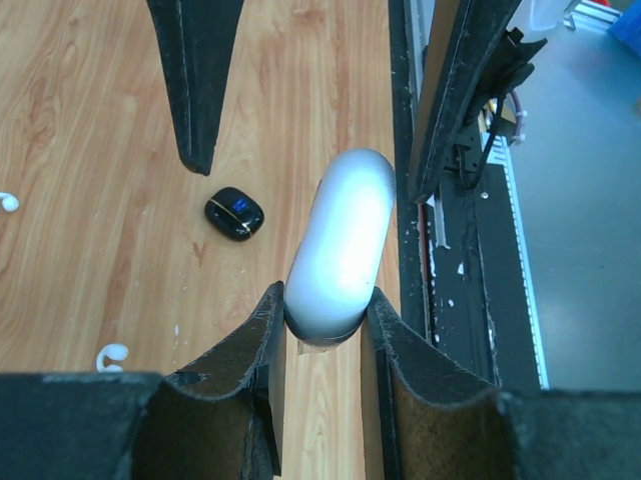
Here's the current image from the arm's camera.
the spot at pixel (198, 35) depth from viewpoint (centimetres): 11.1
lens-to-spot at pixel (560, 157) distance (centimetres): 59.1
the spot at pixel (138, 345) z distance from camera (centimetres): 36.3
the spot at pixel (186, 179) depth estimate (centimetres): 43.4
